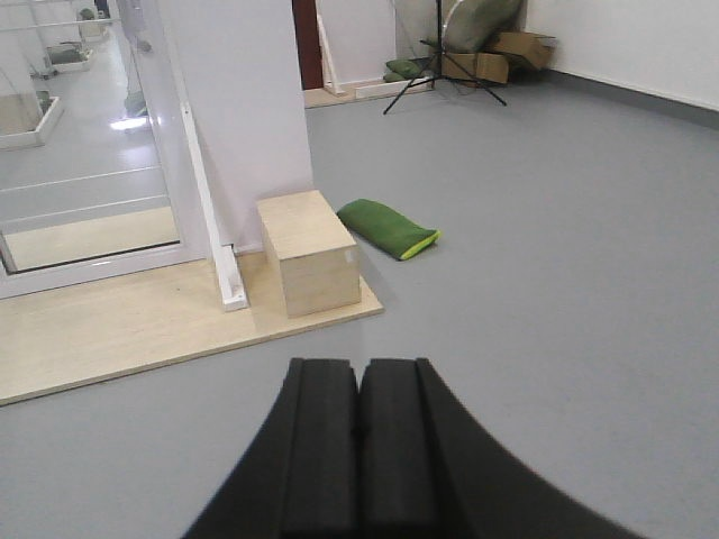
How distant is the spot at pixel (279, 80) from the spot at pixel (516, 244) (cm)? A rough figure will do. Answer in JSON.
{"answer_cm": 102}
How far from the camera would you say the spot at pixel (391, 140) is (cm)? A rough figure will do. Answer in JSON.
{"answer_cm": 326}
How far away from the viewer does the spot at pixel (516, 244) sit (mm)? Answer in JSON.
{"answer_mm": 2026}
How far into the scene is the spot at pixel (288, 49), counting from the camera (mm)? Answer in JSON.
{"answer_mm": 1851}
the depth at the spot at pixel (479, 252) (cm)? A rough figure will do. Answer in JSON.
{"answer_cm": 200}
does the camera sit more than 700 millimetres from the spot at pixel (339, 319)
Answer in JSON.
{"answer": true}
